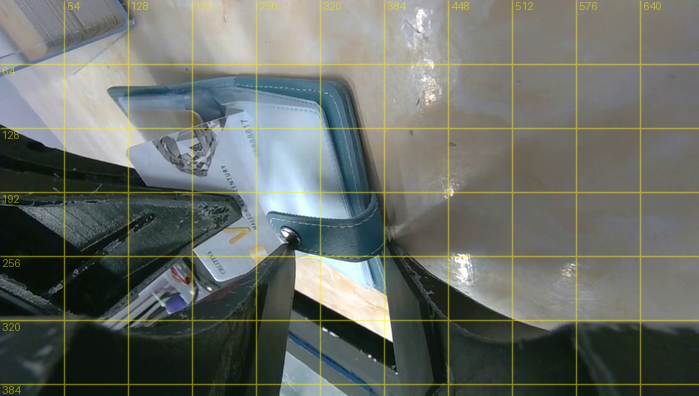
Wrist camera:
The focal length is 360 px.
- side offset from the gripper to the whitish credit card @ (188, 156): 63 millimetres left
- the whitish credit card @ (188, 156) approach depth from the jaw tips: 28 millimetres
